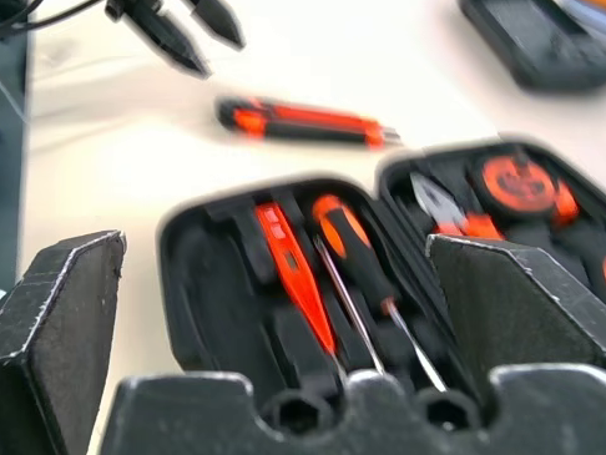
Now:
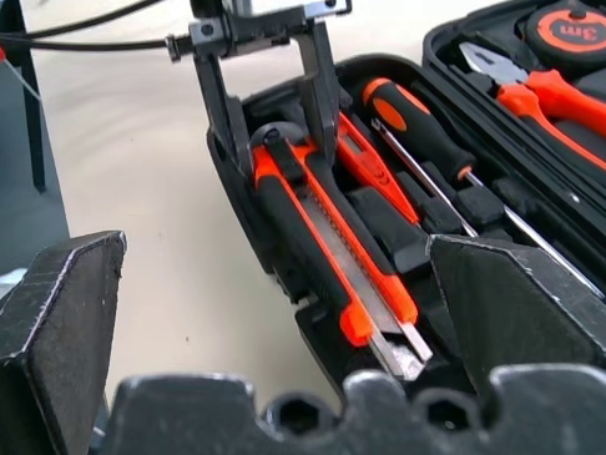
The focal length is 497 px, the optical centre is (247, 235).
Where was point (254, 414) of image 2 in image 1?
on the gripper
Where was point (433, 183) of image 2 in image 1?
[356, 314]
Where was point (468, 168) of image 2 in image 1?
[392, 304]
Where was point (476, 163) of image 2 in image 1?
[401, 301]
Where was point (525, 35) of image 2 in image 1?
[472, 180]
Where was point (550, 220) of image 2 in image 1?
[454, 368]
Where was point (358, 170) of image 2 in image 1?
[291, 287]
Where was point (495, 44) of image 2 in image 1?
[444, 184]
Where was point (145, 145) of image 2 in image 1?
[109, 223]
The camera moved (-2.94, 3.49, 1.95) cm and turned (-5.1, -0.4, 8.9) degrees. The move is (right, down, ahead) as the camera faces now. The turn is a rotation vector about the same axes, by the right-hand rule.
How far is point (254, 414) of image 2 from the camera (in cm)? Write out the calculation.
In image 1: it moves with the camera, so can't triangulate
Depth ≈ 4.8 cm
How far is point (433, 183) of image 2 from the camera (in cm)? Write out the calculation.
In image 1: (356, 314)
Lens distortion: small
Without the rotation = (356, 314) rotated by (5.1, 0.4, -8.9) degrees = (366, 252)
Parallax in y = 252 − 183 = 69 px
Pixels from centre = 252 − 235 = 17 px
Depth = (focal length × move down − pixels from centre × move ahead) ÷ parallax = (497 × 3.49 − 17 × 1.95) ÷ 69 = (1734.53 − 33.15) ÷ 69 = 1701.38 ÷ 69 = 24.7 cm
